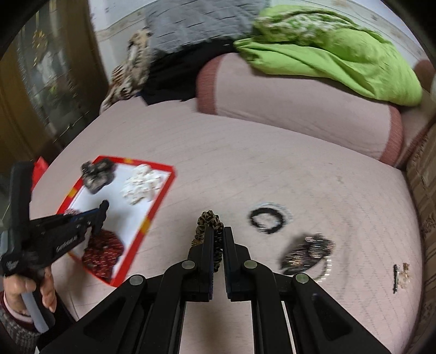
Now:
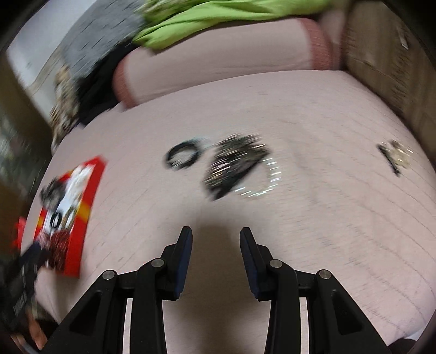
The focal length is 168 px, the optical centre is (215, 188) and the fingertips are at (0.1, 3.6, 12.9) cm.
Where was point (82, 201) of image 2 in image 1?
[147, 214]
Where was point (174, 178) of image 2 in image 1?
[254, 239]
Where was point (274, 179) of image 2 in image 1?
[325, 274]
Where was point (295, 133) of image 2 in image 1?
[350, 238]
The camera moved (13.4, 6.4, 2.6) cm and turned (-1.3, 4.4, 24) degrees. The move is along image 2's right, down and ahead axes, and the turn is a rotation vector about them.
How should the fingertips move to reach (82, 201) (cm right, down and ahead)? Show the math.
In image 1: (147, 214)
Lens distortion: too large to triangulate
Depth by eye ≈ 23.7 cm
Right of the camera ≈ -24.5 cm
Down from the camera ≈ 2.4 cm
From the fingertips = (right, down, depth) - fingertips = (-24.5, 2.4, 23.7) - (0.1, 3.6, 12.9) = (-24.6, -1.2, 10.8) cm
If I closed now, would that point be between the fingertips? no
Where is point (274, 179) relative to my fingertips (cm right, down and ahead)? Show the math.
In image 1: (325, 274)
Lens distortion: too large to triangulate
Depth by eye ≈ 19.8 cm
Right of the camera ≈ 7.3 cm
Down from the camera ≈ -1.1 cm
From the fingertips = (right, down, depth) - fingertips = (7.3, -1.1, 19.8) - (0.1, 3.6, 12.9) = (7.2, -4.7, 6.9) cm
If I closed now, would that point be between the fingertips? no
